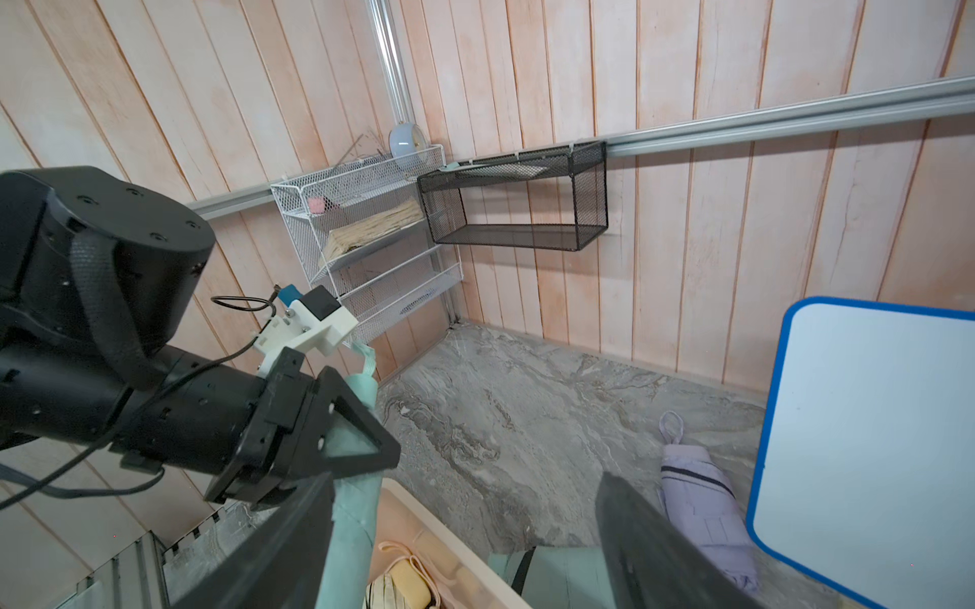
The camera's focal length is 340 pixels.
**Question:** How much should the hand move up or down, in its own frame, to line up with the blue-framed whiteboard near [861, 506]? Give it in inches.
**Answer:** down 6.4 in

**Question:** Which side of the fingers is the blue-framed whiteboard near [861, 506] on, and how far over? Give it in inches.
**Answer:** right 12.0 in

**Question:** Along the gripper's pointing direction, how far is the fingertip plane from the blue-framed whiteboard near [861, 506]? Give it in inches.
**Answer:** 4.3 in

